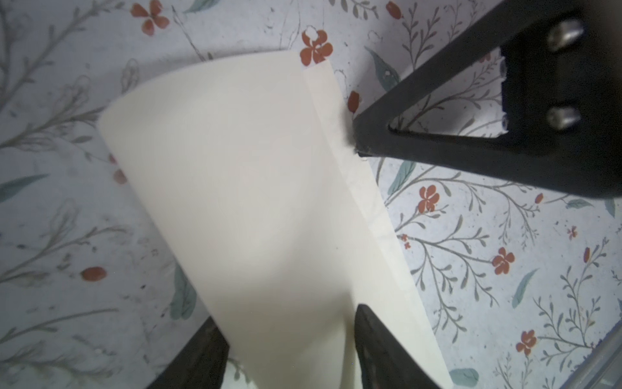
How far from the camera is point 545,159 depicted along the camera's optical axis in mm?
68

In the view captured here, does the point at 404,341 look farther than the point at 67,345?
Yes

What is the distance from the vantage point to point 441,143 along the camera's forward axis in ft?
0.28

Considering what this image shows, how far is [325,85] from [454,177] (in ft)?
0.30

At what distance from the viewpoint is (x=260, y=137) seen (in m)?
0.10

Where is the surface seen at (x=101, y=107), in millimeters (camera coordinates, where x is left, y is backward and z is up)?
(73, -83, 30)

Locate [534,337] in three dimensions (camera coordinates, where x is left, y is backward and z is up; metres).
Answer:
(-0.172, -0.154, -0.095)

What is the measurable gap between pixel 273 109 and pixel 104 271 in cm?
9.2

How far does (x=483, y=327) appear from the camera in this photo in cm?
14.1

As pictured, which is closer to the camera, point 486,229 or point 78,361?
point 78,361

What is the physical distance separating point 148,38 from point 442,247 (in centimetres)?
17.5

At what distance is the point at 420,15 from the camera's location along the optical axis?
11.5cm

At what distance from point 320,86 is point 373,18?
44 mm

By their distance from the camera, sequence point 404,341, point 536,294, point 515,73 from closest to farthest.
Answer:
point 515,73 → point 404,341 → point 536,294

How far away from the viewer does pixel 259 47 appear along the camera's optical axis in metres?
0.10

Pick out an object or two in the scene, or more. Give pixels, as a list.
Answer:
- loose curve (252, 185)

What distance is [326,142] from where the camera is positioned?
0.10m

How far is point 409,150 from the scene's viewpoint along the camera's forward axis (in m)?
0.09
